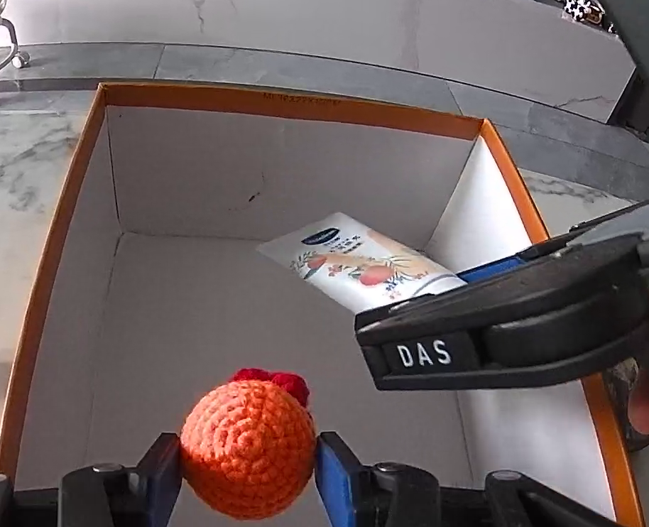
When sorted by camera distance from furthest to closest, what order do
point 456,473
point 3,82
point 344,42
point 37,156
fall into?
point 344,42, point 3,82, point 37,156, point 456,473

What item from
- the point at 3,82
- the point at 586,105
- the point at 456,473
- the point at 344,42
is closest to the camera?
the point at 456,473

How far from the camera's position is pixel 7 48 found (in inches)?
45.75

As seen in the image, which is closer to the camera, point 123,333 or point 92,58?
point 123,333

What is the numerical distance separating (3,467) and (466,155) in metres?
0.283

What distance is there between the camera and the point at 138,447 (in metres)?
0.241

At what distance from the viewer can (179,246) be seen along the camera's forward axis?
1.077ft

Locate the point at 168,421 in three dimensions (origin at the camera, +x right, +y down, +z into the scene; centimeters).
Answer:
(-7.9, 8.1, 25.5)

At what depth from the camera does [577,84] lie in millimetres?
1490

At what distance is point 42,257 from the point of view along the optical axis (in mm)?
166

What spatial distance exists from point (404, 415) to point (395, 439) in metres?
0.016

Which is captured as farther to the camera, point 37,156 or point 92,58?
point 92,58

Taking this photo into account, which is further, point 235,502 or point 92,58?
point 92,58

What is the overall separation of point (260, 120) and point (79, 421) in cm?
17.9

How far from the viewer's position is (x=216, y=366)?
28.2cm

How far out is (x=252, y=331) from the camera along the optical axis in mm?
299

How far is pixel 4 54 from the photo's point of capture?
1145mm

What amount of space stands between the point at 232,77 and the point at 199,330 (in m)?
1.105

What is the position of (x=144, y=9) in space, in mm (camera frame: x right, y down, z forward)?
(-453, -692, 1244)

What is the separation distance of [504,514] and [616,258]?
55 mm

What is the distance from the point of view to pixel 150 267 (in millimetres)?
313

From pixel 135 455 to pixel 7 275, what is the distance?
0.151 m

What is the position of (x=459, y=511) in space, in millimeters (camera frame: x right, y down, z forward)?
(27, 46, 90)
